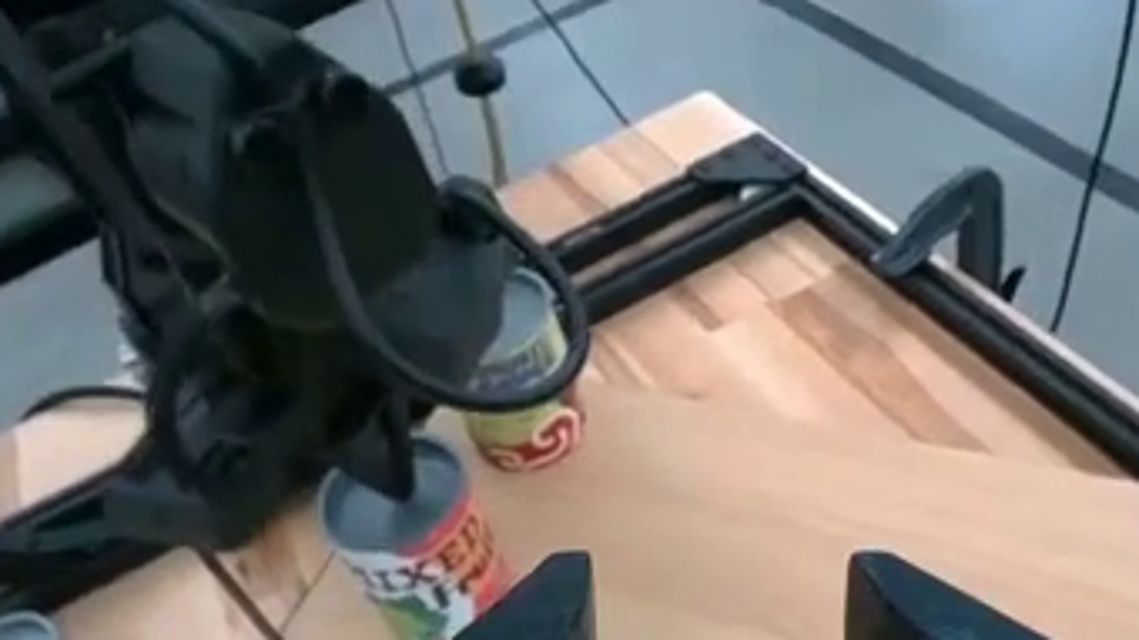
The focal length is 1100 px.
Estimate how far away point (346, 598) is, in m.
0.526
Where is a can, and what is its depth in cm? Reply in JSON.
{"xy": [413, 544], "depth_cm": 44.9}
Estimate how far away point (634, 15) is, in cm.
288.5
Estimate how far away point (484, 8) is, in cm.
309.3
